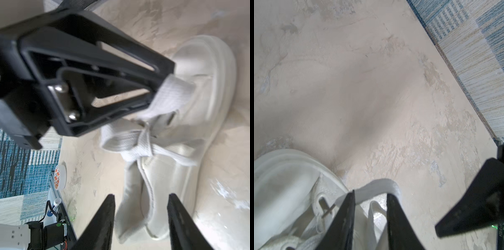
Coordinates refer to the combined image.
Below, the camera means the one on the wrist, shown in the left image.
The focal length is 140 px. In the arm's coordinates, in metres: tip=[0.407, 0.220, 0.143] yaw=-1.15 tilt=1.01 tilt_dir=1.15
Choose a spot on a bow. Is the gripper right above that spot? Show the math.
Bow: at (146, 138)
Where the gripper would land: (210, 181)
Error right in the picture: about -0.024 m
Error up in the picture: about 0.045 m
Picture right, in the arm's axes = (cos(yaw), sin(yaw)) = (cos(-1.15), sin(-1.15)) = (0.408, -0.913)
Picture up, in the arm's axes = (-sin(yaw), cos(yaw)) = (0.913, 0.408)
Move = error right * picture right + error up * picture up = -0.024 * (0.408, -0.913) + 0.045 * (0.913, 0.408) = (0.031, 0.040) m
New position = tip + move = (0.407, 0.220) + (0.031, 0.040) = (0.438, 0.260) m
Length of the move = sqrt(0.031^2 + 0.040^2) = 0.051 m
Lined up (within 0.02 m)? 0.051 >= 0.02, so no
